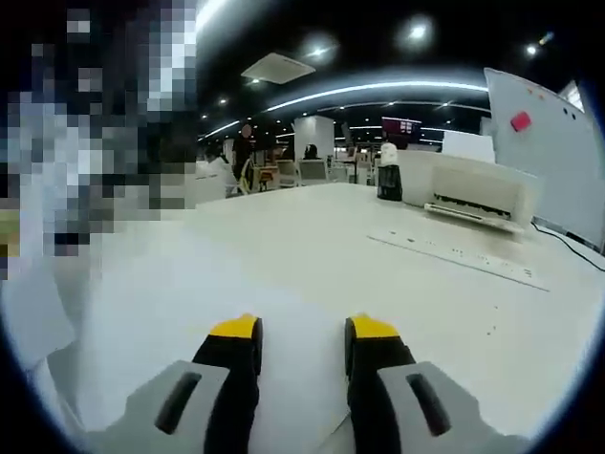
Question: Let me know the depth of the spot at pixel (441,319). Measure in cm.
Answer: Relative to the camera, the spot at pixel (441,319) sits at a depth of 11.1 cm.

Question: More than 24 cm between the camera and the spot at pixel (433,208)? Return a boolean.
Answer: true

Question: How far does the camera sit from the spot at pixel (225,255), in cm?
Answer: Measured from the camera, the spot at pixel (225,255) is 22.3 cm away.

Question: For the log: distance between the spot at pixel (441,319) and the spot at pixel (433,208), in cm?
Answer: The real-world distance between the spot at pixel (441,319) and the spot at pixel (433,208) is approximately 34.7 cm.

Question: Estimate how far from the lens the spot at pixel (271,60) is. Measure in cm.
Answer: In camera coordinates, the spot at pixel (271,60) has a depth of 214.4 cm.

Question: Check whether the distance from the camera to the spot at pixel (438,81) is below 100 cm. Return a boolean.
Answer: false

